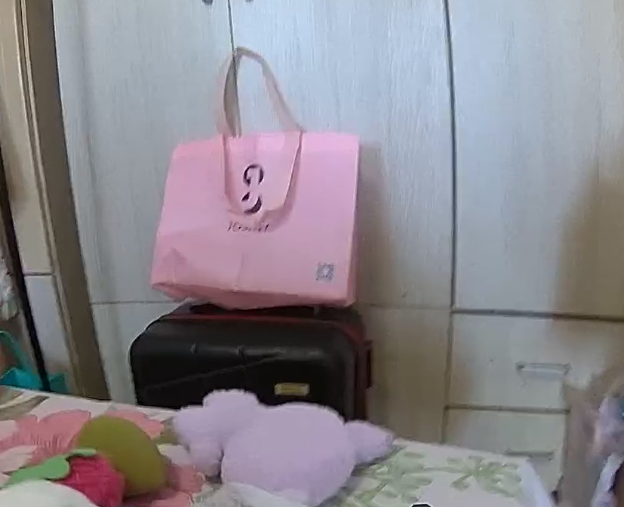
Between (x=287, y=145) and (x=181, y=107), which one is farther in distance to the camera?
(x=181, y=107)

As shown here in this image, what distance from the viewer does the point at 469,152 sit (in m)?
0.885

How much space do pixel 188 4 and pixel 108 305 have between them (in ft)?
1.982

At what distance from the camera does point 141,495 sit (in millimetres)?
268

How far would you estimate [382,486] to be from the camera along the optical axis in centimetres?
27.7

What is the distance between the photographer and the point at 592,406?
88.3 cm

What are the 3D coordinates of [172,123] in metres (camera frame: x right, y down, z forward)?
(-0.240, -0.239, 0.965)

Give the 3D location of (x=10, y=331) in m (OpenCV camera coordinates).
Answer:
(-0.748, 0.164, 1.254)

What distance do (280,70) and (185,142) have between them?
207mm

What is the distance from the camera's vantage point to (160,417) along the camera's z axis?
0.347 m

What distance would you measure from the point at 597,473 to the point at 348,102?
0.738 metres

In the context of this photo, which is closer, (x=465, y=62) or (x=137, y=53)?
(x=465, y=62)

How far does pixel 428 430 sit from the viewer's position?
1018mm

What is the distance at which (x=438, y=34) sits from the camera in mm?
847

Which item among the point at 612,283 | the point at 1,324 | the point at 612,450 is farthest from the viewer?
the point at 1,324

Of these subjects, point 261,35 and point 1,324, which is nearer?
point 261,35

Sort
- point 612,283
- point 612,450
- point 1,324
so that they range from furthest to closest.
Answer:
point 1,324
point 612,283
point 612,450

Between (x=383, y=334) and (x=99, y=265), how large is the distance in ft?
1.844

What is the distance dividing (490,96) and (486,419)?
580mm

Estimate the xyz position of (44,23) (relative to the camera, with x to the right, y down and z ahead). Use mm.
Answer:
(-590, -574, 1132)

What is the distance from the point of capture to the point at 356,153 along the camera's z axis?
82.7 centimetres

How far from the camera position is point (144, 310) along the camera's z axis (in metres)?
1.065

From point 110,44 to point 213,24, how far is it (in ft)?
0.657
